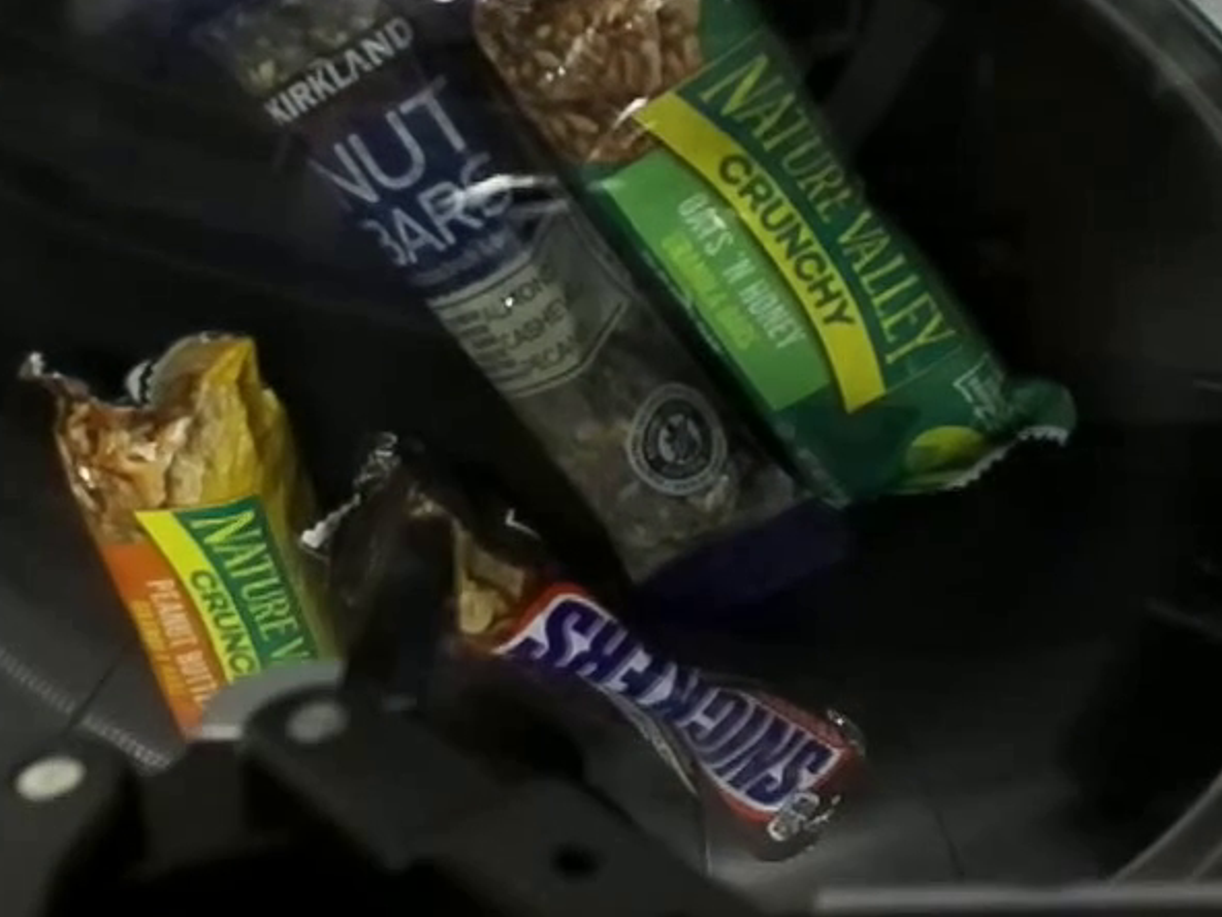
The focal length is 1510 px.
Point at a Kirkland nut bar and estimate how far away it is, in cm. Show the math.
Position in the image: (432, 172)
Edges: (437, 314), (571, 207)
Size in the image = sqrt((571 - 437)^2 + (314 - 207)^2) = 171 px
Physical size ≈ 3.0 cm
Distance from the camera = focal length * physical size / size in the image = 1510 * 3.0 / 171 = 26.5 cm
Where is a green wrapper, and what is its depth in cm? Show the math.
Position in the image: (642, 65)
Edges: (652, 272), (830, 142)
Size in the image = sqrt((830 - 652)^2 + (272 - 142)^2) = 220 px
Physical size ≈ 3.6 cm
Distance from the camera = focal length * physical size / size in the image = 1510 * 3.6 / 220 = 24.7 cm
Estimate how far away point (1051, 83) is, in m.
0.25
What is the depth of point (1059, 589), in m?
0.30
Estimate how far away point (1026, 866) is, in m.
0.31
